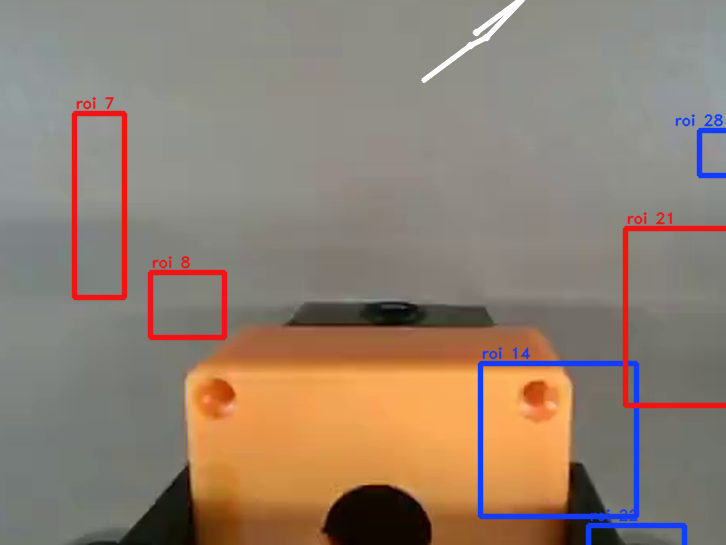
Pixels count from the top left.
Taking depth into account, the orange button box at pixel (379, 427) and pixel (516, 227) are 117 mm apart.
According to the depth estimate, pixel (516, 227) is 217 mm from the camera.
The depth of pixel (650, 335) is 218 mm.
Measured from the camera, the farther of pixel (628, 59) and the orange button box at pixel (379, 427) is pixel (628, 59).
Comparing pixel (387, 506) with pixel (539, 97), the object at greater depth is pixel (539, 97).
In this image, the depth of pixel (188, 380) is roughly 126 mm.
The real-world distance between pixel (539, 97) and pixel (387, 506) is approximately 146 mm.
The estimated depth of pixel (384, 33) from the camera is 212 mm.
